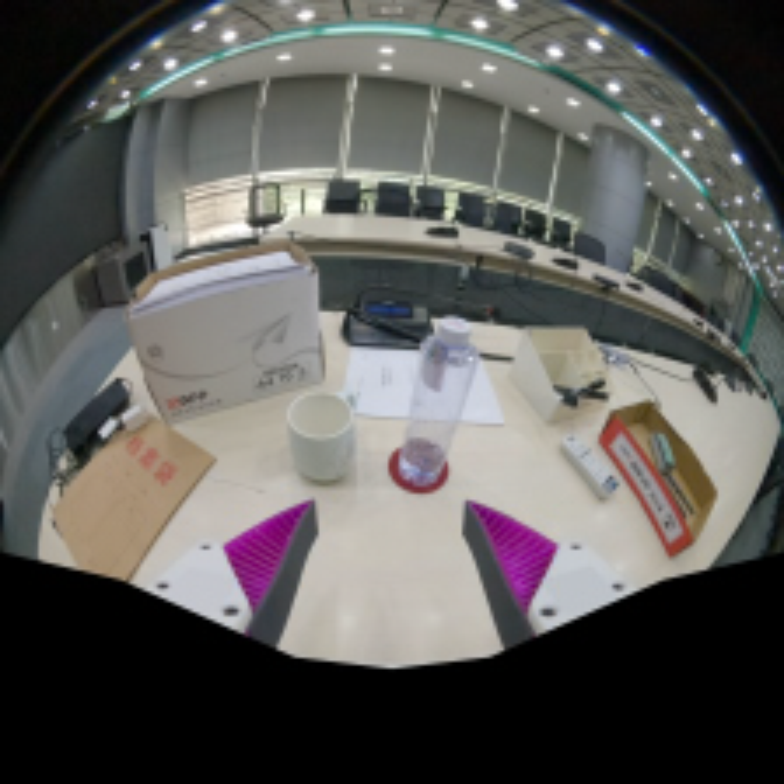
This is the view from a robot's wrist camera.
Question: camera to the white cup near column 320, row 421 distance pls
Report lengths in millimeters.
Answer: ~420 mm.

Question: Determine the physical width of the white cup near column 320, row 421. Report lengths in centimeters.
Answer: ~8.1 cm.

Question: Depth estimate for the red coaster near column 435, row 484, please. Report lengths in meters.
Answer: ~0.424 m.

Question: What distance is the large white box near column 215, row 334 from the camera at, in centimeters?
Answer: ~39.4 cm.

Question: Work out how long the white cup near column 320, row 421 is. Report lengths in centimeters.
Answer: ~11.7 cm.

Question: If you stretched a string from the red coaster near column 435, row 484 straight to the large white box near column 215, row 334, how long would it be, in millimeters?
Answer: ~394 mm.

